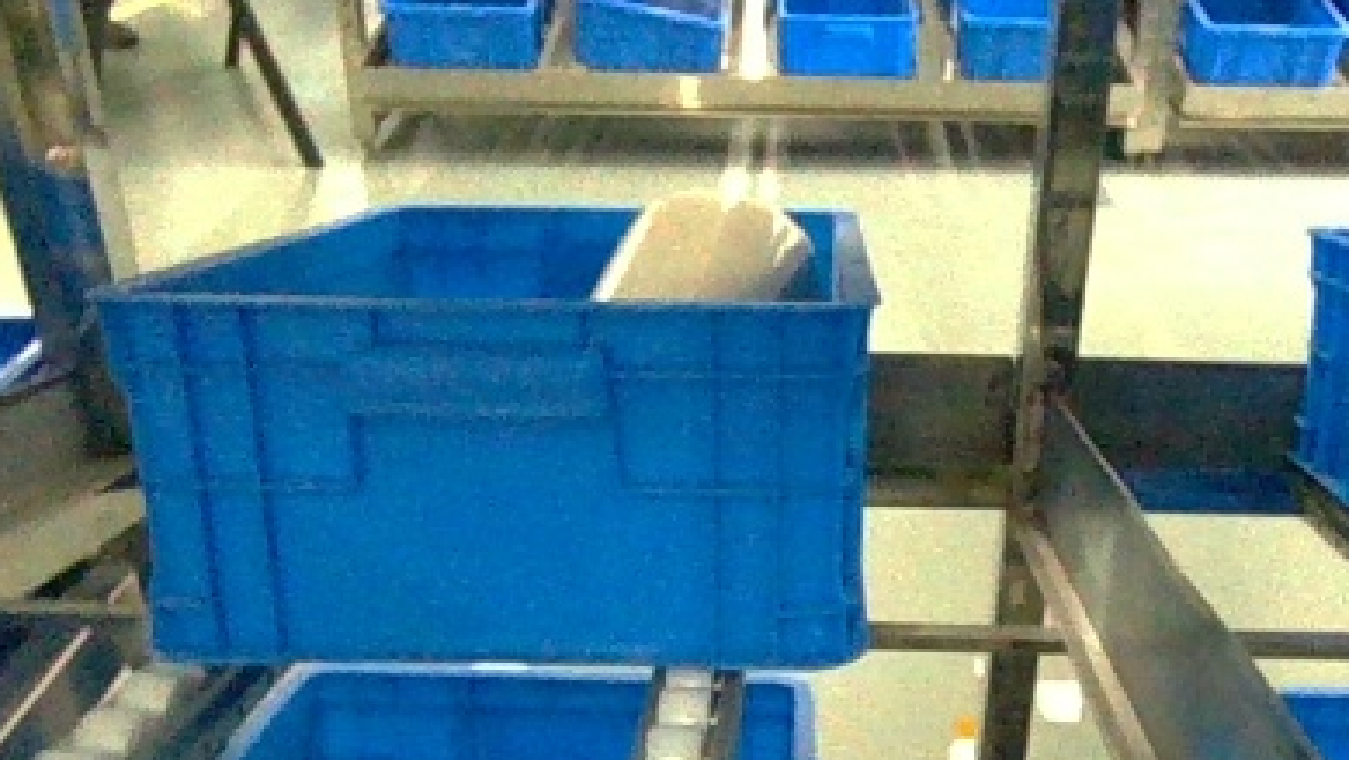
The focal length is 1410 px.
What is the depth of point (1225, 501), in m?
0.992
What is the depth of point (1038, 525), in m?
0.930
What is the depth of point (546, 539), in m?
0.591
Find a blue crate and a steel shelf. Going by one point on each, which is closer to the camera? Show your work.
Blue crate: pixel (494, 428), depth ≈ 57.4 cm
Steel shelf: pixel (1062, 282), depth ≈ 93.0 cm
Depths: 57.4 < 93.0
Closer: blue crate
